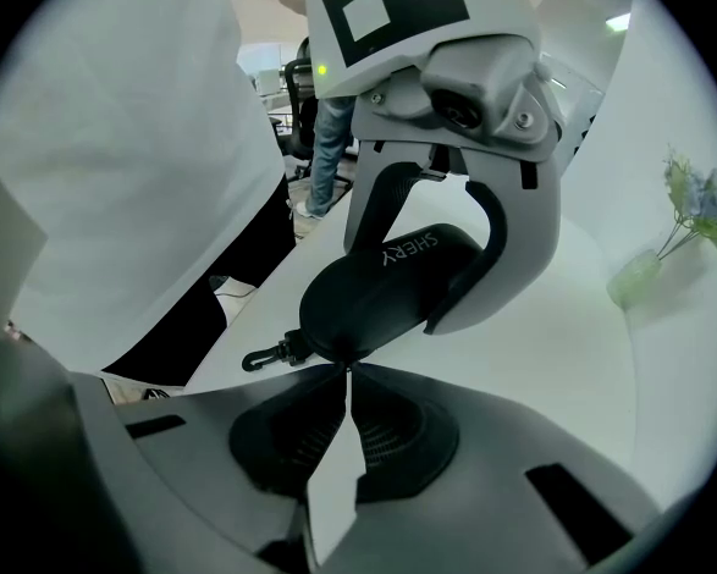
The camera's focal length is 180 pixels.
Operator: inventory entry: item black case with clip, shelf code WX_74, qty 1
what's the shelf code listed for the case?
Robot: WX_74
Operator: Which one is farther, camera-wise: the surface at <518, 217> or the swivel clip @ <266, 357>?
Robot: swivel clip @ <266, 357>
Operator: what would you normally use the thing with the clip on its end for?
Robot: it looks like a glasses case, so it's for storing and protecting glasses.
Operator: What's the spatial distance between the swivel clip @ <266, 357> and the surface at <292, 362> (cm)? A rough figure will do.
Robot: 2
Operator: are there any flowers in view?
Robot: yes, on the right side
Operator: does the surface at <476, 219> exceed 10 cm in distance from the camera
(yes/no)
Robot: Yes
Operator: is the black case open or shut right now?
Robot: the black case is shut.
